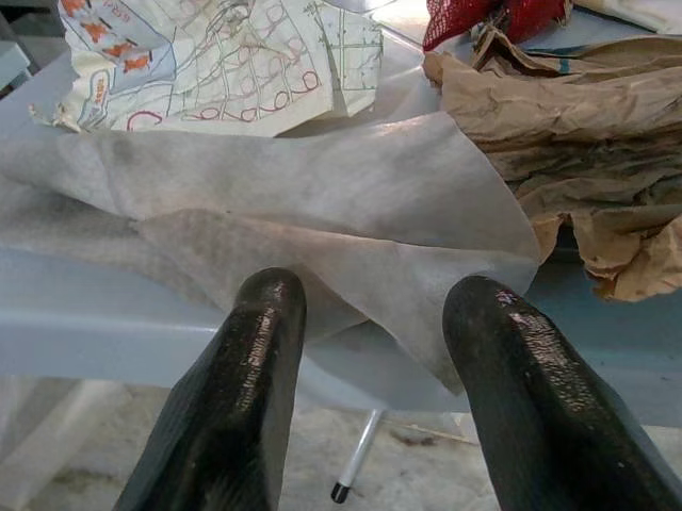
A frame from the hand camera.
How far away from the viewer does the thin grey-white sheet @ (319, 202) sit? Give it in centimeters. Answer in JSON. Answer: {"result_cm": 12.0}
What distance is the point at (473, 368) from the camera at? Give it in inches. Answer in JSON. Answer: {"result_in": 3.2}
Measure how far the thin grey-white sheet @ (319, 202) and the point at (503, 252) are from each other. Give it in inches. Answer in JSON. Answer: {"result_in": 2.0}
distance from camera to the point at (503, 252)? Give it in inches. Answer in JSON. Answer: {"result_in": 4.1}
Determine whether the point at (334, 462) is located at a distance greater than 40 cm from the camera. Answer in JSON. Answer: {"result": true}
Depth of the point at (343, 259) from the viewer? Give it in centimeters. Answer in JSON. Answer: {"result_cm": 10.7}
